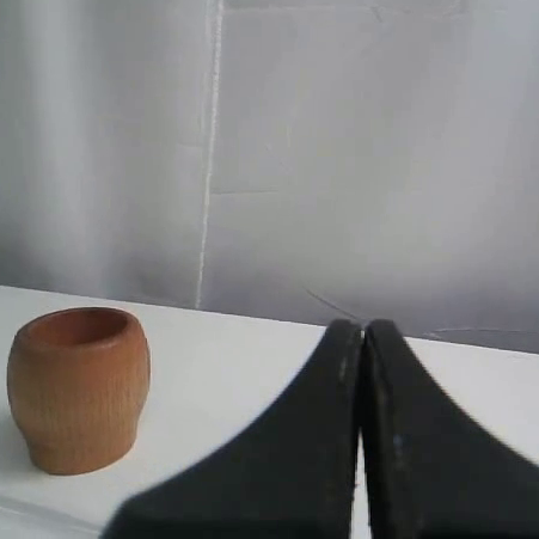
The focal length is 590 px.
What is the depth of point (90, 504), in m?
0.437
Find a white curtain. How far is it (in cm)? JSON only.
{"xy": [451, 145], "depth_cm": 78.7}
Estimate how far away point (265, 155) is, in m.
0.826
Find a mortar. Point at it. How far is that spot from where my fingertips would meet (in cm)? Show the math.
Where the fingertips would meet: at (361, 394), depth ≈ 12.0 cm
Mortar: at (78, 386), depth ≈ 44.4 cm
Forward = object depth − fingertip depth = 44.4 − 12.0 = 32.4 cm
Right of the fingertips ≈ -20.8 cm
Down from the fingertips ≈ 8.4 cm
Total distance = √(forward² + right² + down²) = √(32.4² + (-20.8)² + 8.4²) = 39.4 cm
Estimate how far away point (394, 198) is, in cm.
81.5
